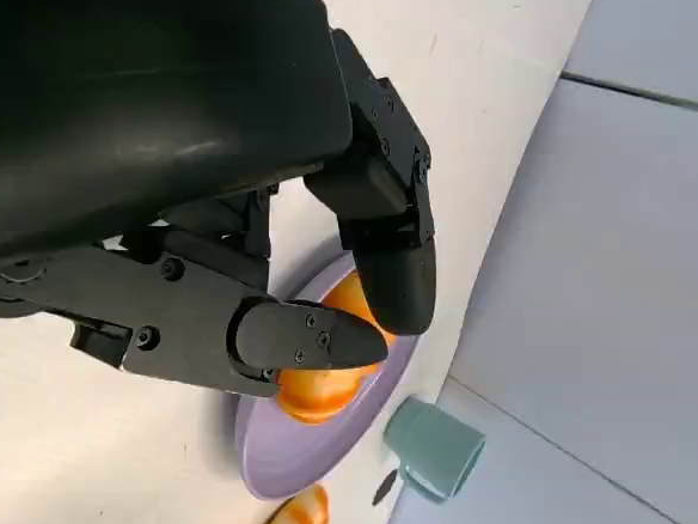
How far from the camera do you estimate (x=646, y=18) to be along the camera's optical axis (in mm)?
427

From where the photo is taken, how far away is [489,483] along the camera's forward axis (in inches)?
24.24

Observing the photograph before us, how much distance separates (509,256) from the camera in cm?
55.0

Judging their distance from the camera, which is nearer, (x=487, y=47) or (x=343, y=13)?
(x=343, y=13)

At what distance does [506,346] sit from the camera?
0.572 m

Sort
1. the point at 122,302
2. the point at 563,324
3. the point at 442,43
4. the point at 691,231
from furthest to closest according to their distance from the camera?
the point at 563,324
the point at 691,231
the point at 442,43
the point at 122,302

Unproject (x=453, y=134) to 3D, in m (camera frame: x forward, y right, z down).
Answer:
(0.350, 0.078, -0.095)

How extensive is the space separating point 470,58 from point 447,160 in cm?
7.4

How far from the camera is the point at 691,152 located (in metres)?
0.424

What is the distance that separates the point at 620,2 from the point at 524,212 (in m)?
0.218

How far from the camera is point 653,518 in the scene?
0.488m

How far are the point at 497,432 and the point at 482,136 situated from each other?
39.2 cm

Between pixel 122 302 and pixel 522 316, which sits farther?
pixel 522 316

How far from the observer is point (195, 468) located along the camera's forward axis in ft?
0.872

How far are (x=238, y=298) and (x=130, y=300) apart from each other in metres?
0.024

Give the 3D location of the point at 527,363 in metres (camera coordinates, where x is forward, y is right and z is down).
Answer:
(0.557, 0.214, 0.122)

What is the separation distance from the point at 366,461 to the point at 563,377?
0.245m

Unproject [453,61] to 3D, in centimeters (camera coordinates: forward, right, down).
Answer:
(30.4, 6.8, -13.0)

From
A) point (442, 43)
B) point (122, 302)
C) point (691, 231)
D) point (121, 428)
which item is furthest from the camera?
point (691, 231)

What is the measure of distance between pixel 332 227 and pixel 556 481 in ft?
1.555

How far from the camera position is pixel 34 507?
0.613ft

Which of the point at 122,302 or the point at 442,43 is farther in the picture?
the point at 442,43

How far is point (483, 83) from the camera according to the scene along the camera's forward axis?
35.3 cm
